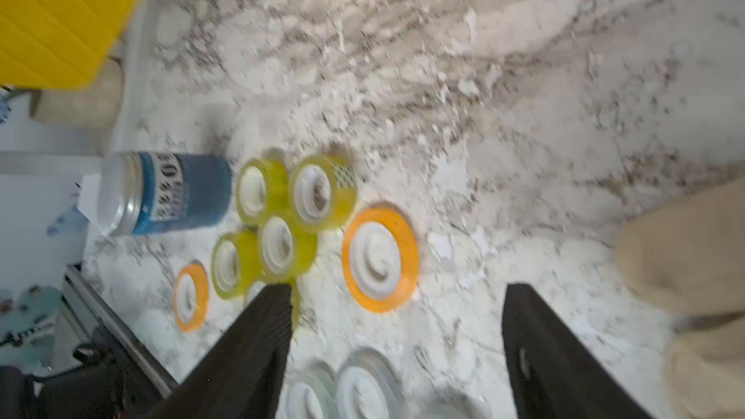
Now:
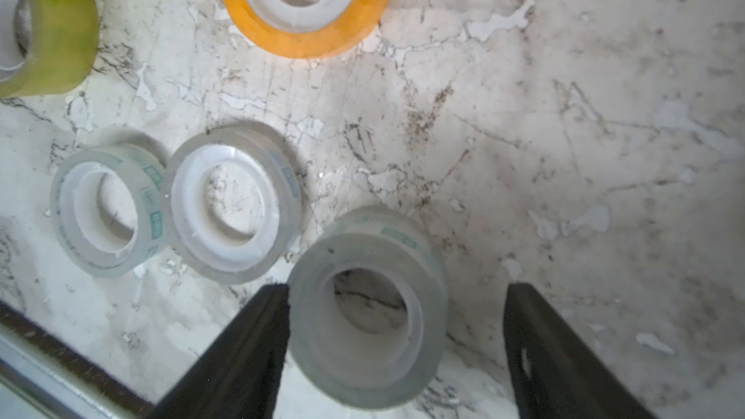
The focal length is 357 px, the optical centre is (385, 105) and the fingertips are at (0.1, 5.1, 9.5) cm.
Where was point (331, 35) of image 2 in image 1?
[396, 295]
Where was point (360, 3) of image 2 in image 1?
[403, 278]
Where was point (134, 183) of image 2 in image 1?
[320, 394]
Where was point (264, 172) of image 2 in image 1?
[378, 384]
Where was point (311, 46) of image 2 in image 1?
[388, 303]
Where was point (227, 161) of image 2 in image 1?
[361, 376]
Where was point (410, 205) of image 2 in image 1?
[457, 400]
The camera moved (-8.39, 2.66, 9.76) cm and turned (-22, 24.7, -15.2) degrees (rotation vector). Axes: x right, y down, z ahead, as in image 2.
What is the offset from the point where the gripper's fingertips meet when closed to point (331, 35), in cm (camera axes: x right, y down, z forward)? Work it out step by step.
In image 1: (396, 295)
Lens distortion: small
With the camera's turn undone = (396, 295) rotated by (22, -24.7, 15.2) degrees = (209, 129)
Shift in x = 209 − 331 = -122 px
Pixels from centre = 209 − 385 = -176 px
Depth = (focal length × move right − pixels from centre × move ahead) ÷ shift = (357 × (-8.39) − (-176) × 9.76) ÷ (-122) = (-2995.23 − (-1717.76)) ÷ (-122) = -1277.47 ÷ (-122) = 10.5 cm
Right of the camera ≈ -1.6 cm
Down from the camera ≈ -1.9 cm
Offset = (right, down, depth) − fingertips = (-1.6, -1.9, 10.5) − (0.1, 5.1, 9.5) = (-1.7, -7.0, 1.0) cm
If I closed now, would that point be between the fingertips? no
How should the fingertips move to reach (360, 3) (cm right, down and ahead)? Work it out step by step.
In image 1: (403, 278)
Lens distortion: small
With the camera's turn undone = (403, 278) rotated by (22, -24.7, 15.2) degrees = (219, 115)
Shift in x = 219 − 360 = -141 px
Pixels from centre = 219 − 385 = -166 px
Depth = (focal length × move right − pixels from centre × move ahead) ÷ shift = (357 × (-8.39) − (-166) × 9.76) ÷ (-141) = (-2995.23 − (-1620.16)) ÷ (-141) = -1375.07 ÷ (-141) = 9.8 cm
Right of the camera ≈ -0.7 cm
Down from the camera ≈ -2.6 cm
Offset = (right, down, depth) − fingertips = (-0.7, -2.6, 9.8) − (0.1, 5.1, 9.5) = (-0.8, -7.7, 0.3) cm
If I closed now, would that point be between the fingertips? no
